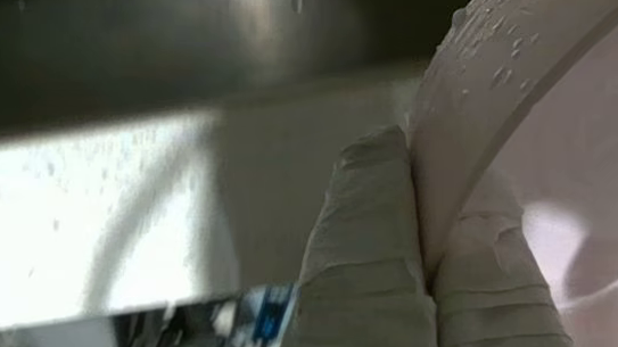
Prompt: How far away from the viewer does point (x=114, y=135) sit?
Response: 12.6 in

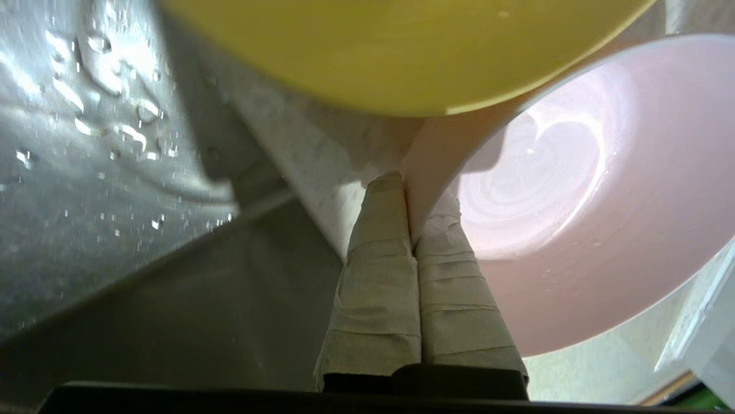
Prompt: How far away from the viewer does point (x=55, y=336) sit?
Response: 15.1 in

